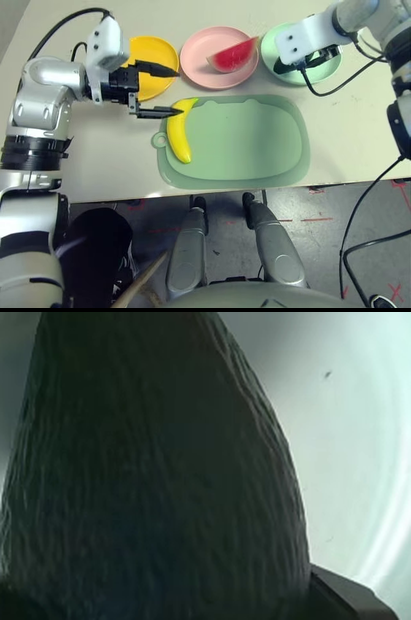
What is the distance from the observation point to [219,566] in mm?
94

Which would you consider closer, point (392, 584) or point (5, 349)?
point (5, 349)

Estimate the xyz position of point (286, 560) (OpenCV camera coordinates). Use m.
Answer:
(0.013, 0.015, 0.102)

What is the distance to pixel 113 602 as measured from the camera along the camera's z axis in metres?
0.093

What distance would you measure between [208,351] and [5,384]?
49mm

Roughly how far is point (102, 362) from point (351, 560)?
0.414ft

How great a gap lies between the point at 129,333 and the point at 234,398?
19 millimetres

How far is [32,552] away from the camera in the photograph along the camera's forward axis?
9.8cm

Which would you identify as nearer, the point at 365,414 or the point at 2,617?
the point at 2,617

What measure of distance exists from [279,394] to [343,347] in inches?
0.71

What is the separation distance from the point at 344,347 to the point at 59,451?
0.091 meters

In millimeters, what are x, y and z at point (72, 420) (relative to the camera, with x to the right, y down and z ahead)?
(-21, -7, 96)

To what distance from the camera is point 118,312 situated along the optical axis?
98 millimetres

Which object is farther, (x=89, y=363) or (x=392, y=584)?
(x=392, y=584)

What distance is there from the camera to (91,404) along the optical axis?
9.5 cm

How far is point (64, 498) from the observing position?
9.5 cm

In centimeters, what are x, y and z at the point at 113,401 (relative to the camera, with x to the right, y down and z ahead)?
(-1.4, -1.0, 9.5)

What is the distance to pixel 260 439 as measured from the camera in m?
0.102

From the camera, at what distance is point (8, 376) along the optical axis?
0.127 meters

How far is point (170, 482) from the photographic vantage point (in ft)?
0.308
